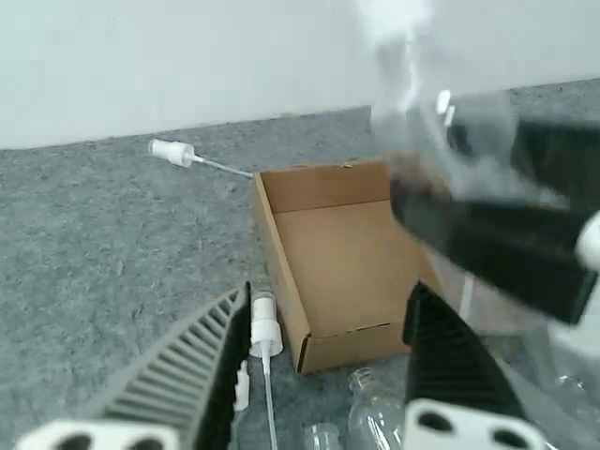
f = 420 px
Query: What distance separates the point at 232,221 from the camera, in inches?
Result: Close to 17.1 inches.
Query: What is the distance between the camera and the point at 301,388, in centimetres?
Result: Close to 29.1 centimetres.
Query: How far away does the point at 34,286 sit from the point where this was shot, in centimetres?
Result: Approximately 34.4 centimetres.
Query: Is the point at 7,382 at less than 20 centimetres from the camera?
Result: No
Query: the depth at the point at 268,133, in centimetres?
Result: 56.5 centimetres from the camera.
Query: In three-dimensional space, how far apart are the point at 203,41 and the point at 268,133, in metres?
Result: Around 0.135 metres.
